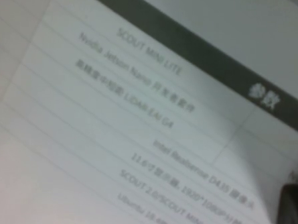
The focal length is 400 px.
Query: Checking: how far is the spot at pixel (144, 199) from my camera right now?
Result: roughly 13.2 centimetres
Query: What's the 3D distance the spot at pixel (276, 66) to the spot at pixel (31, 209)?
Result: roughly 9.5 centimetres
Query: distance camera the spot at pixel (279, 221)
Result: roughly 11.8 centimetres
